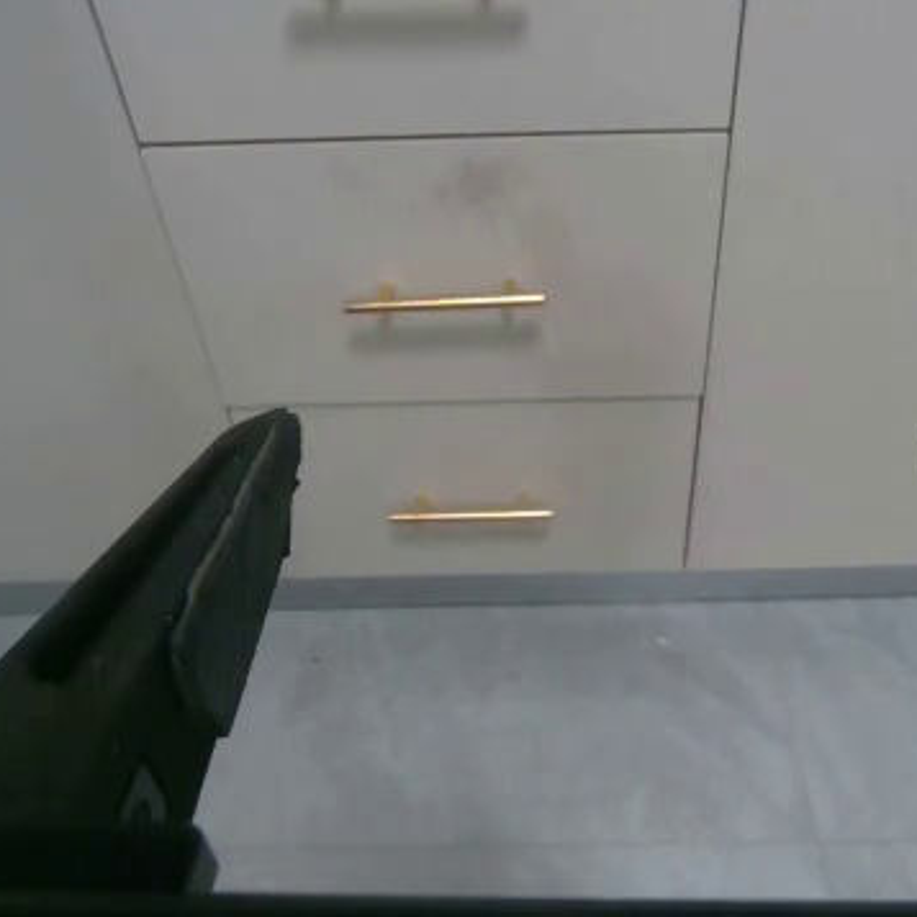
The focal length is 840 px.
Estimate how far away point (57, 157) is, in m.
0.58
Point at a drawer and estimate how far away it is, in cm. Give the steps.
Pixel: (576, 214)
Opposite edges: (186, 275), (712, 264)
Apparent size = √((712 - 186)² + (275 - 264)²) = 526 px
Actual size ≈ 40.5 cm
Depth = focal length × actual size / apparent size = 840 × 40.5 / 526 = 64.7 cm
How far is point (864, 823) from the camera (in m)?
0.71
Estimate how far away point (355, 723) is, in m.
0.79
